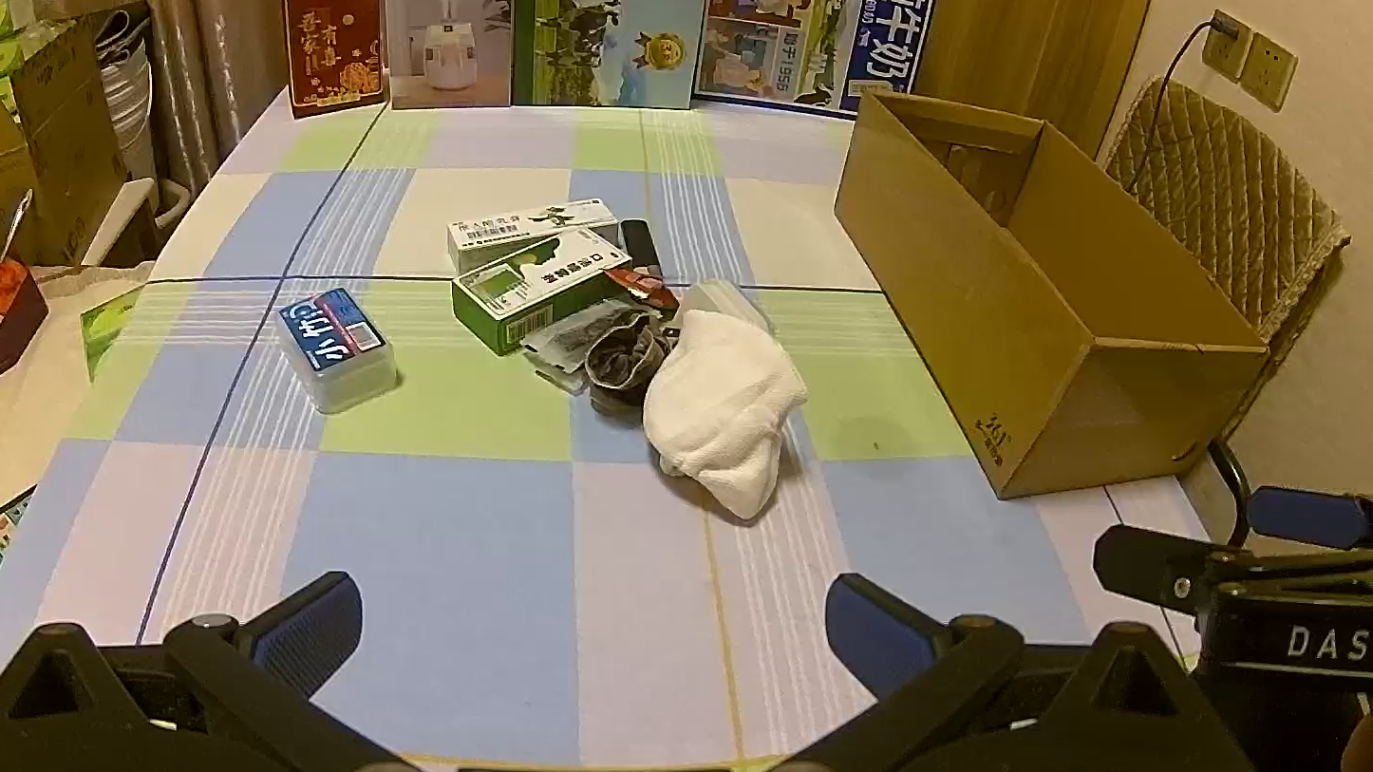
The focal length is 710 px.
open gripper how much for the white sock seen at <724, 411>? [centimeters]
7.6
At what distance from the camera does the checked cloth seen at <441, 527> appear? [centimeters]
36.3
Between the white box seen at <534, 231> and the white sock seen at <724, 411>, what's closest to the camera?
white sock
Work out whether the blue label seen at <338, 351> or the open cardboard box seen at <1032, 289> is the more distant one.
blue label
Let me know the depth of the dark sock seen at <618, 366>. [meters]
0.413
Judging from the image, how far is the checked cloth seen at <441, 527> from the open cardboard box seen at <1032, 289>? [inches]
14.0
